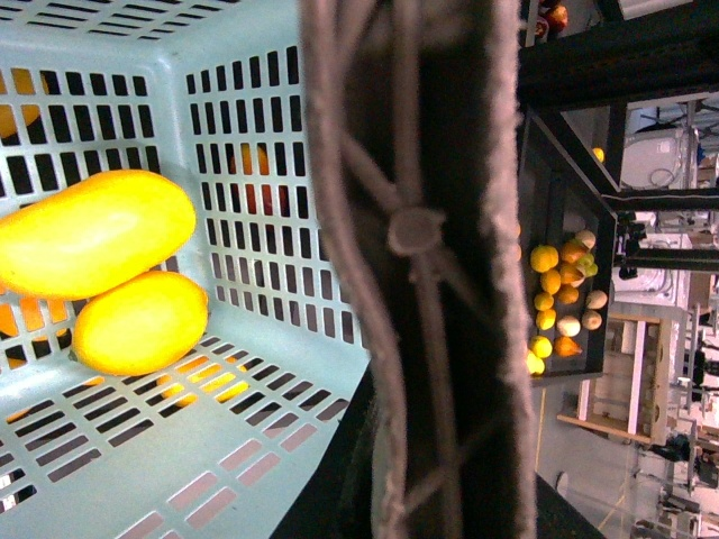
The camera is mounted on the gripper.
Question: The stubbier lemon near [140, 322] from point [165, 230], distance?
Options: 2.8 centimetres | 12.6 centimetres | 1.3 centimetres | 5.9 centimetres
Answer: 5.9 centimetres

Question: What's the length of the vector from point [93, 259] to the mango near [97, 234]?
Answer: 1.4 centimetres

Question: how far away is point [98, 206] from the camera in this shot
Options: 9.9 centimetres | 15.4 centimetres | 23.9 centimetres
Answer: 23.9 centimetres

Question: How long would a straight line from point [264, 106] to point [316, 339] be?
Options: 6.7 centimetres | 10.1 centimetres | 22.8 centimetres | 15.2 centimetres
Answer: 15.2 centimetres

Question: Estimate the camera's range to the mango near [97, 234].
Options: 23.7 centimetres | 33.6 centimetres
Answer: 23.7 centimetres

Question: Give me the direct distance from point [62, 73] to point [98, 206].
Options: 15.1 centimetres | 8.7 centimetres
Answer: 8.7 centimetres

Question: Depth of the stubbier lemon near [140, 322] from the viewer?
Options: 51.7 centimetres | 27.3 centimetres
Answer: 27.3 centimetres

